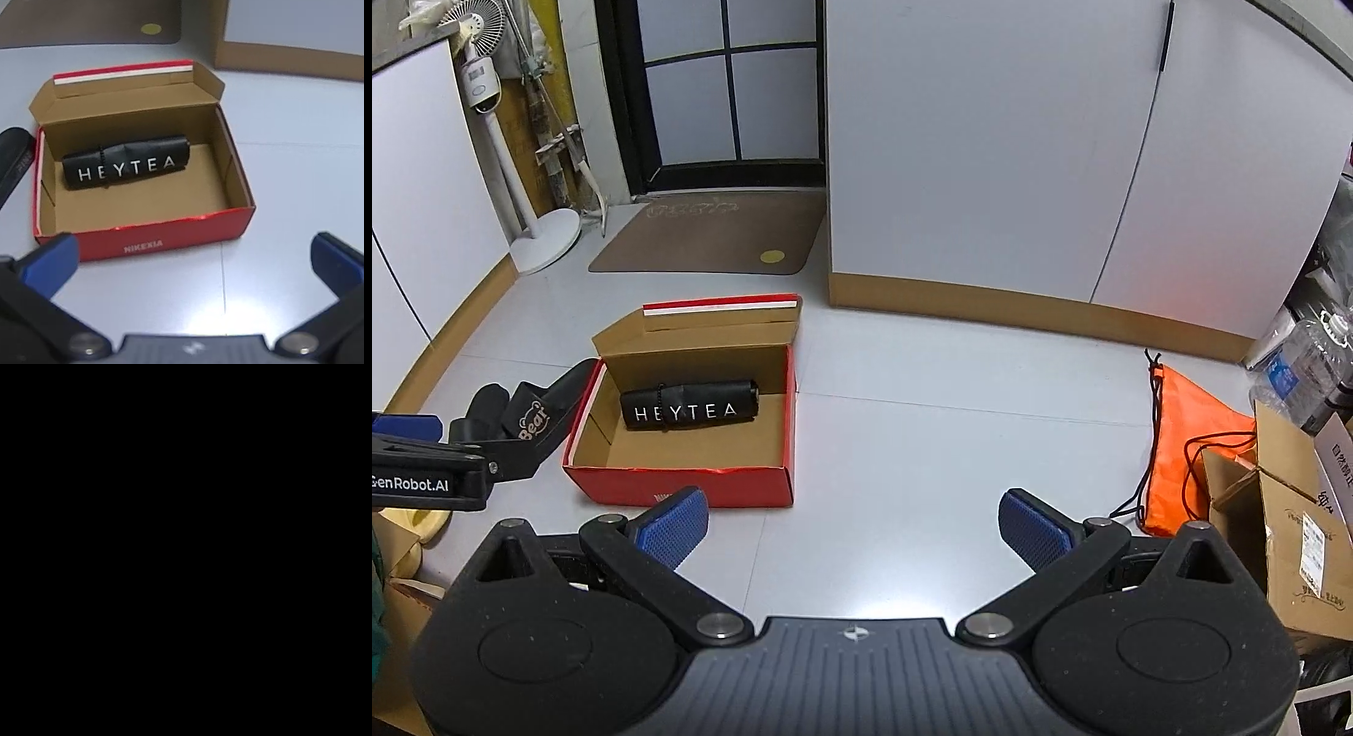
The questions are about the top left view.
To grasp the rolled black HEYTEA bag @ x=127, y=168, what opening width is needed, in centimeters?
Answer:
6.2 centimeters
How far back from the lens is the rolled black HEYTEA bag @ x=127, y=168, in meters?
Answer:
0.564 meters
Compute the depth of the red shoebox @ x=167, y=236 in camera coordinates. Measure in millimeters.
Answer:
477 millimeters
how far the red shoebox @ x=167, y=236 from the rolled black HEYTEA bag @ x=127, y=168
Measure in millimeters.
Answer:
142 millimeters
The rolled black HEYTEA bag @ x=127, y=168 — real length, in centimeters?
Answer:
20.7 centimeters
